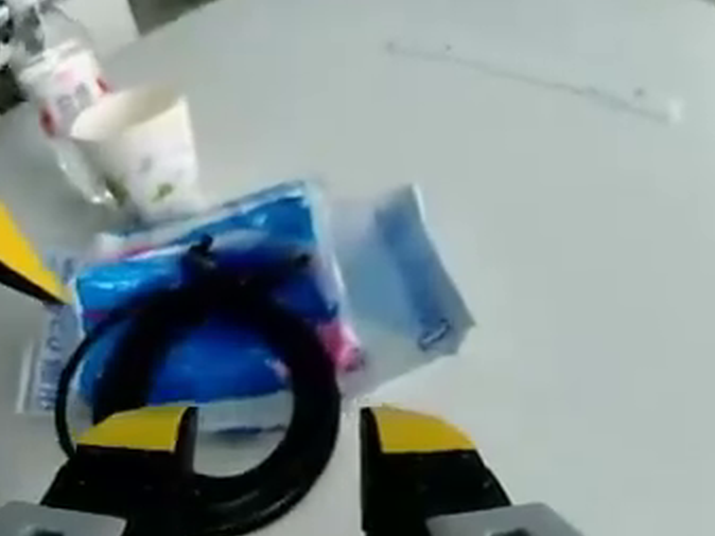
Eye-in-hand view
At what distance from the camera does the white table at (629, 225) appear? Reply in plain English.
I'd say 22.8 centimetres.
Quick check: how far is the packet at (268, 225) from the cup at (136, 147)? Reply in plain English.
I get 8.5 centimetres.
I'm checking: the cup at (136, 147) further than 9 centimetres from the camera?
yes
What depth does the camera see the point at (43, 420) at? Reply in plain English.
That's 17.4 centimetres.
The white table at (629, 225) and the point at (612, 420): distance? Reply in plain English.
Somewhere around 12.1 centimetres.
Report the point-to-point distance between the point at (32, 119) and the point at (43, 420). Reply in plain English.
That's roughly 45.4 centimetres.
